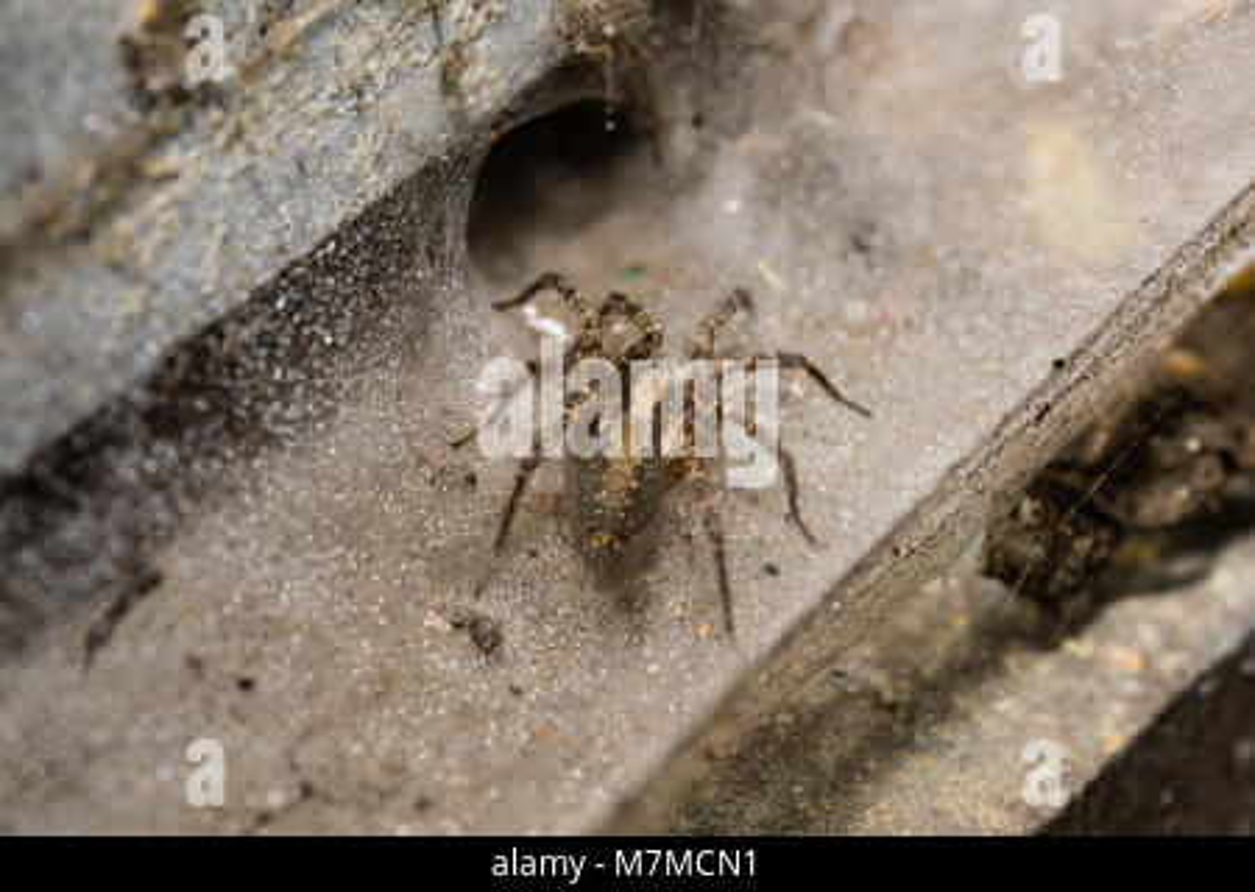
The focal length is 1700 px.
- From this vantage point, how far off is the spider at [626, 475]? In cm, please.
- 14.3 centimeters.
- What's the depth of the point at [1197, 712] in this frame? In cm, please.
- 16.4 centimeters.
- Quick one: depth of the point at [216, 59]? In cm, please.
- 12.6 centimeters.
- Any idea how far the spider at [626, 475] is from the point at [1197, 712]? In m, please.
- 0.063 meters.
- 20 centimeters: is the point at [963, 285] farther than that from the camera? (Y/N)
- N.
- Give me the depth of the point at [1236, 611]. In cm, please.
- 16.5 centimeters.
